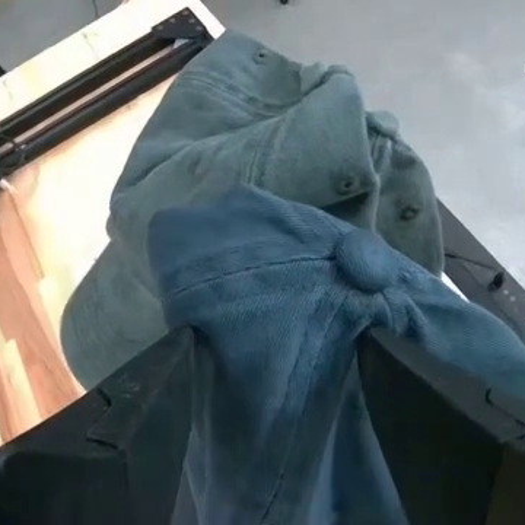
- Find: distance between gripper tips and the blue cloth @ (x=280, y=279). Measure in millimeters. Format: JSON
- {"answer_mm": 15}
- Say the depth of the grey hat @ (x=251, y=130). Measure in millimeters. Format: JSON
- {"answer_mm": 185}
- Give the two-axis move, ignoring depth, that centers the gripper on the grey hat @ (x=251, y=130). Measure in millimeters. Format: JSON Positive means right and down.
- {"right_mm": -6, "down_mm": -39}
